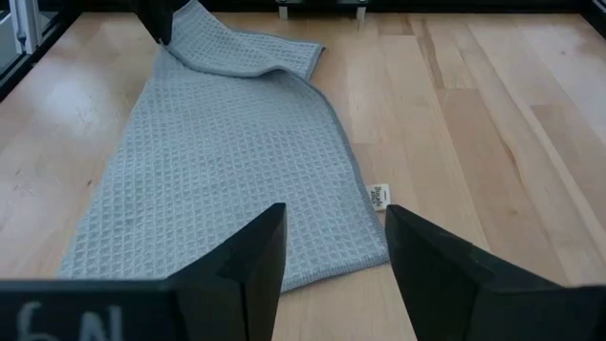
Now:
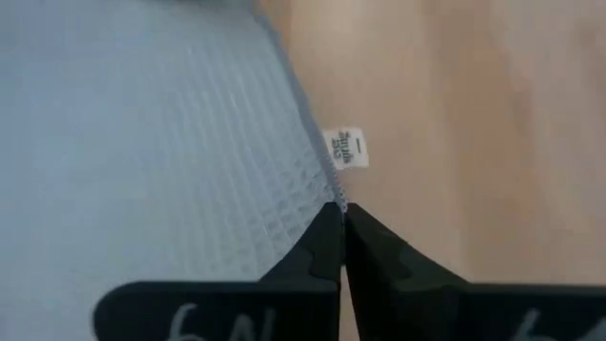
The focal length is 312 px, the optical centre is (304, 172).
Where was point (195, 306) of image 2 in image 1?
on the gripper
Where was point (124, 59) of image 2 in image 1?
[244, 130]
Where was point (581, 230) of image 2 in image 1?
[559, 234]
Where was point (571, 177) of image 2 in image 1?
[547, 202]
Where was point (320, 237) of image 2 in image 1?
on the gripper
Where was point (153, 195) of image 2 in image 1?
hidden
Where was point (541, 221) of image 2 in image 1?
[532, 228]
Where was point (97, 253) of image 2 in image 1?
hidden
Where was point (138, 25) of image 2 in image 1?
[252, 109]
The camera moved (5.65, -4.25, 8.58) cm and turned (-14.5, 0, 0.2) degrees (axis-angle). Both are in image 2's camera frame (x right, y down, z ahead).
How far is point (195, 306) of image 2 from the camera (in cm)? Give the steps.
Same point in image 1: it moves with the camera, so can't triangulate
Depth ≈ 3.6 cm
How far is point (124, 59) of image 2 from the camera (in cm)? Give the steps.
Same point in image 1: (244, 130)
Lens distortion: small
With the camera's turn undone = (244, 130) rotated by (14.5, 0, -0.2) degrees = (239, 45)
Disparity in x = 239 - 124 = 115 px
Pixels from centre = 239 - 304 = -65 px
Depth = (focal length * move right - pixels from centre * move ahead) / disparity = (312 * 5.65 - (-65) * 8.58) / 115 = (1762.8 - (-557.7)) / 115 = 2320.5 / 115 = 20.2 cm
